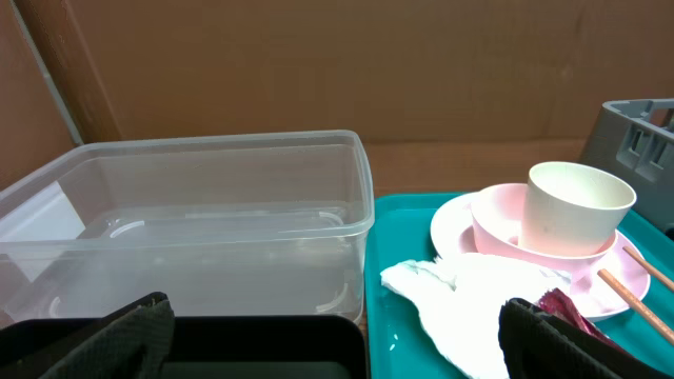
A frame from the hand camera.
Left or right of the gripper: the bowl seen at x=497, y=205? right
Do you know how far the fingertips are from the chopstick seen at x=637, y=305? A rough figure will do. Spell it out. twenty-eight centimetres
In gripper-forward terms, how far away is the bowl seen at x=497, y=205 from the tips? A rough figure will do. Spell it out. twenty-five centimetres
